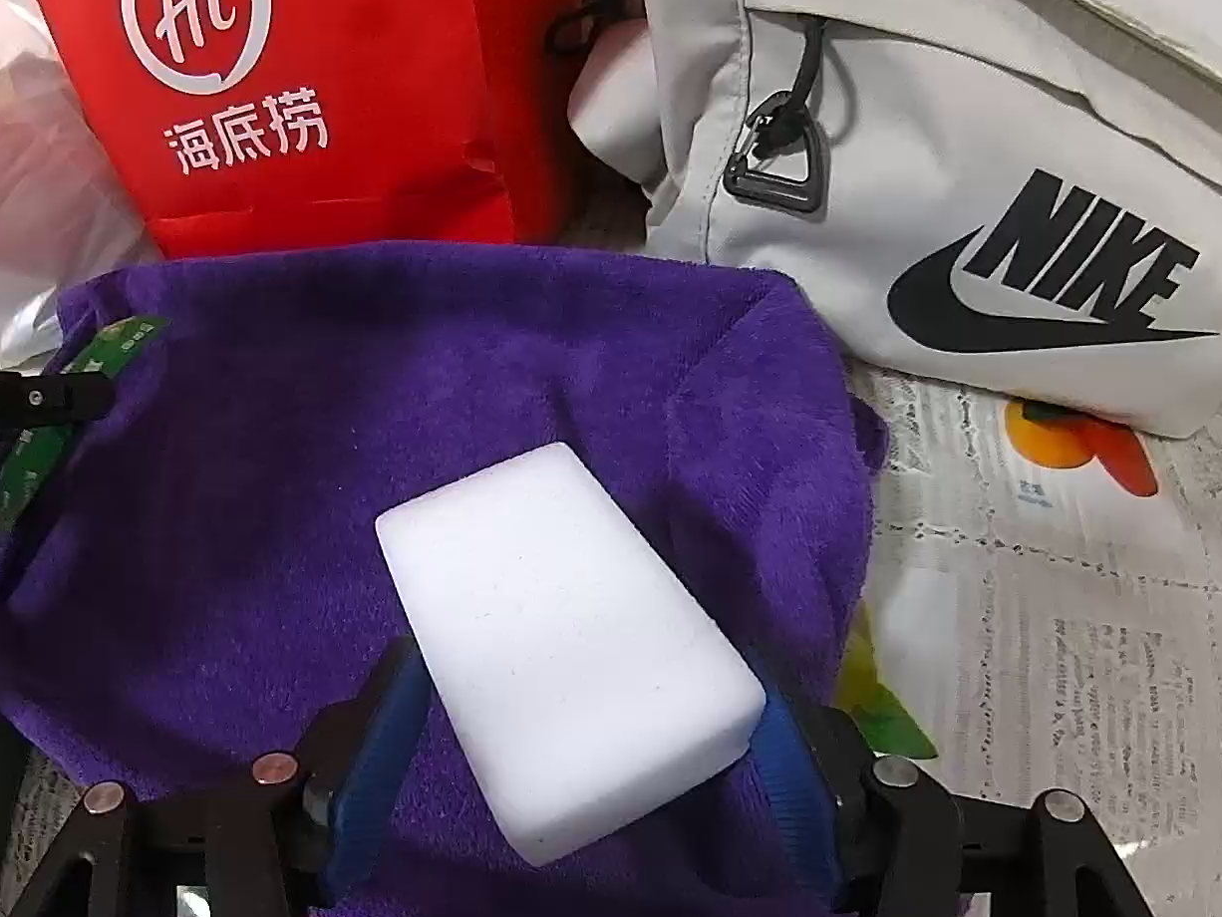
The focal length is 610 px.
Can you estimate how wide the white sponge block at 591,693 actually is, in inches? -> 1.9 inches
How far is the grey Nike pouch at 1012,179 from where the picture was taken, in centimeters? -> 13.3 centimeters
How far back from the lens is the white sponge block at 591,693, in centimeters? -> 9.8 centimeters
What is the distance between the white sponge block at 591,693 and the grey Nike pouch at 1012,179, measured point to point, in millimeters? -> 183 millimeters
